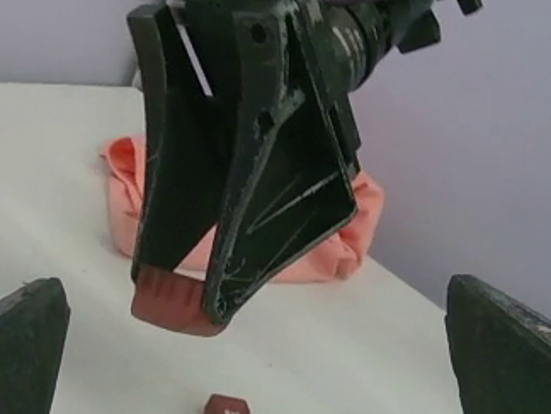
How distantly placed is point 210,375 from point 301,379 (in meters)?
0.087

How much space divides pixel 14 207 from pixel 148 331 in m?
0.174

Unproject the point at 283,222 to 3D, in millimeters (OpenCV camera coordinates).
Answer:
(3, 6, 274)

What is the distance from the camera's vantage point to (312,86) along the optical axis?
0.829ft

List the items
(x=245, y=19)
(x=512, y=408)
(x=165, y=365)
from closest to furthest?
(x=512, y=408) < (x=245, y=19) < (x=165, y=365)

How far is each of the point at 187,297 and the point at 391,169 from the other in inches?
25.12

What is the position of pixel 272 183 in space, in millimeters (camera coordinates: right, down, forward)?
(-1, -10, 266)

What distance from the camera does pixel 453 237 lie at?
84.1 centimetres

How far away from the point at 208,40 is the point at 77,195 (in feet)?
1.313

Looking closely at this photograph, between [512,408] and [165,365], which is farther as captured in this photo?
[165,365]

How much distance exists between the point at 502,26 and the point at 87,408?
0.626 metres

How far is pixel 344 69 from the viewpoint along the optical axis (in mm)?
283

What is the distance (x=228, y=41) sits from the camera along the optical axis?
27.0 cm

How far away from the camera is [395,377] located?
2.017ft

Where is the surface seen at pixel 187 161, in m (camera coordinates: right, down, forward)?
(-0.039, -0.020, 0.293)

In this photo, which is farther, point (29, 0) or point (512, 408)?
point (29, 0)

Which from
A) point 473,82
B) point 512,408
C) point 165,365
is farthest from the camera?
point 473,82

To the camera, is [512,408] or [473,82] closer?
[512,408]

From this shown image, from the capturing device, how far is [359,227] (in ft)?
2.479

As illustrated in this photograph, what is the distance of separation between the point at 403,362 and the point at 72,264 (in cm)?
32.4

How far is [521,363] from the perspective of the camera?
0.347 ft

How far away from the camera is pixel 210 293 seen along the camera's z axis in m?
0.255

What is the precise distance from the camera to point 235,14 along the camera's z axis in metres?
0.244
